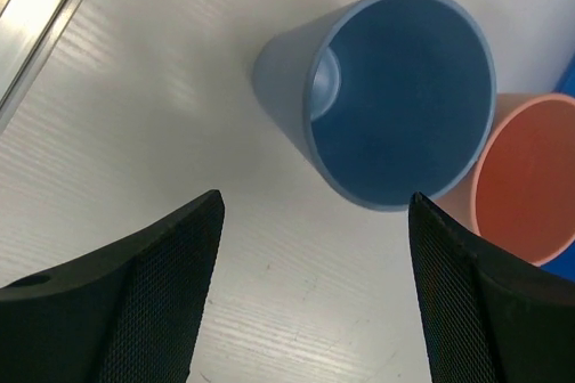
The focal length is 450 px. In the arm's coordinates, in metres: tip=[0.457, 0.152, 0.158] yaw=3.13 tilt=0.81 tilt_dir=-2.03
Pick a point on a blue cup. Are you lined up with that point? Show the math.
Blue cup: at (380, 88)
Spot straight below the gripper: (226, 138)
Gap right in the picture ≈ 0.078 m
Gap up in the picture ≈ 0.033 m
Picture right, in the arm's axes = (cos(yaw), sin(yaw)) = (cos(3.13), sin(3.13)) = (-1.000, 0.012)
Picture up, in the arm's axes = (-sin(yaw), cos(yaw)) = (-0.012, -1.000)
Move = gap right * picture right + gap up * picture up = 0.078 * (-1.000, 0.012) + 0.033 * (-0.012, -1.000) = (-0.078, -0.032) m
Goal = tip + move = (0.457, 0.152) + (-0.078, -0.032) = (0.379, 0.120) m
Length of the move = sqrt((-0.078)^2 + (-0.032)^2) = 0.084 m
Lined up (within 0.02 m)? 0.084 >= 0.02, so no
